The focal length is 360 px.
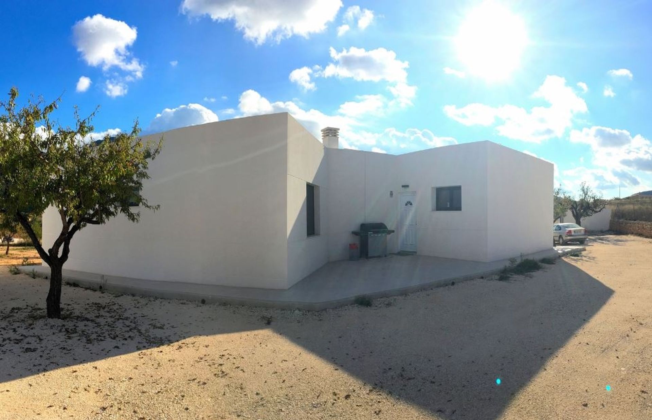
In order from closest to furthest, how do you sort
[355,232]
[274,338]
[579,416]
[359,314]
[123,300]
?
[579,416] → [274,338] → [359,314] → [123,300] → [355,232]

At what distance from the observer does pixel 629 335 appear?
5109 millimetres

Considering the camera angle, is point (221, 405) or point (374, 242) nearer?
point (221, 405)

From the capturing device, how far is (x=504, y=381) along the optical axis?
3.78m

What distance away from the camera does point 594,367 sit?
4062mm

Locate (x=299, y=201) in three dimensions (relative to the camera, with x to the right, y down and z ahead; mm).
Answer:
(-646, -199, 8586)

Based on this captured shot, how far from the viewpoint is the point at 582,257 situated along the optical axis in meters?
13.7

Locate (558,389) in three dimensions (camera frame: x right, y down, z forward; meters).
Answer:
(2.32, 1.79, 3.57)

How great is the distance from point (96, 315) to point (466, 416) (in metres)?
6.23

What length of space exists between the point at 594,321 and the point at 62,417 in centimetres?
708

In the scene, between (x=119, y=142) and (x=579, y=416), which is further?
(x=119, y=142)

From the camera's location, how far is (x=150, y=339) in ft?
17.2

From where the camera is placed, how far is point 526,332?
17.4 feet

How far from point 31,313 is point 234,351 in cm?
432

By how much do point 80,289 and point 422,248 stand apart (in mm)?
10318

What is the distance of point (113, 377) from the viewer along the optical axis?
12.9 feet

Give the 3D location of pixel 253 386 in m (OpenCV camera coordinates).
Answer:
(-0.77, 1.87, 3.79)

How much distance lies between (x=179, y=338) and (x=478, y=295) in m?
5.86

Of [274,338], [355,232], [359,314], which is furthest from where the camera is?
[355,232]

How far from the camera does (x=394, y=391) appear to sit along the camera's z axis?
364cm

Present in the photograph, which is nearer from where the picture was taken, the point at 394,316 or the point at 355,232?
the point at 394,316

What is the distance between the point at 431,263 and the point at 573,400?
7686 millimetres

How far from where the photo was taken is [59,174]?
5.23 metres
